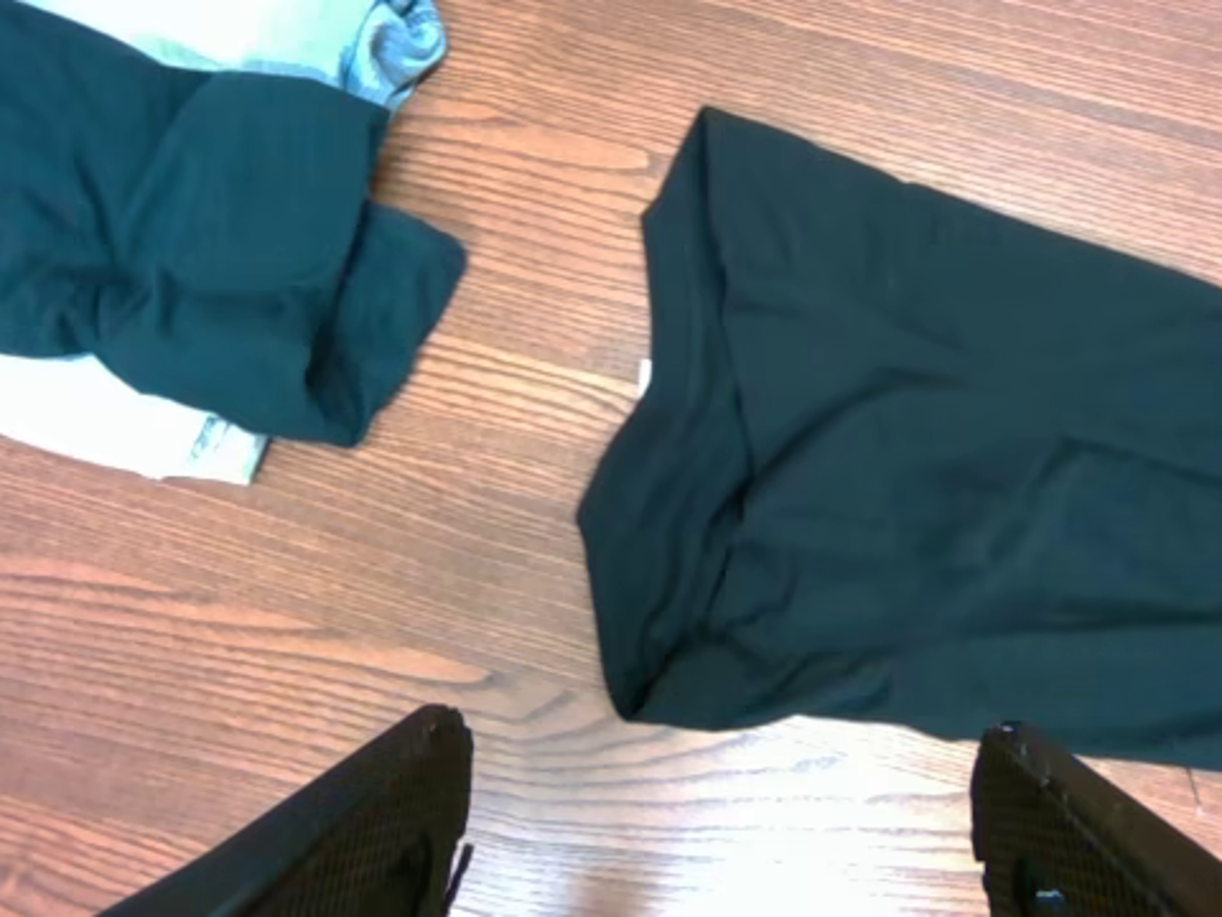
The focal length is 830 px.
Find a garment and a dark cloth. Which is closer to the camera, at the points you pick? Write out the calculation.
Garment: pixel (1011, 485), depth: about 43.5 cm
Dark cloth: pixel (151, 230), depth: about 37.7 cm
Depths: 37.7 < 43.5
Answer: dark cloth
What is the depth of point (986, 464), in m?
0.43
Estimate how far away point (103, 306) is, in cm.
36.8
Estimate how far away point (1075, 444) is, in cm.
43.8
